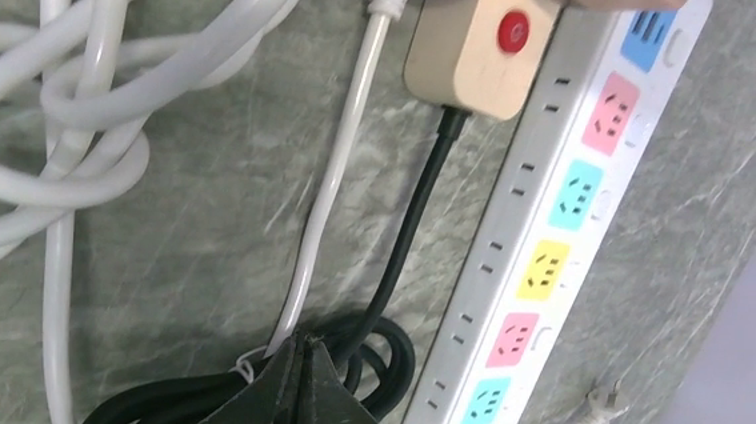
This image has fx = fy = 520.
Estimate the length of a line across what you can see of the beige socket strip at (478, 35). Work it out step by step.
Real size ≈ 5.3 cm
Edge pixels: (422, 15), (541, 58)
Apparent size = √((541 − 422)² + (58 − 15)²) = 127 px
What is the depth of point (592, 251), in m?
0.301
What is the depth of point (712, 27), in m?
0.331
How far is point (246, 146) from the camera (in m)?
0.189
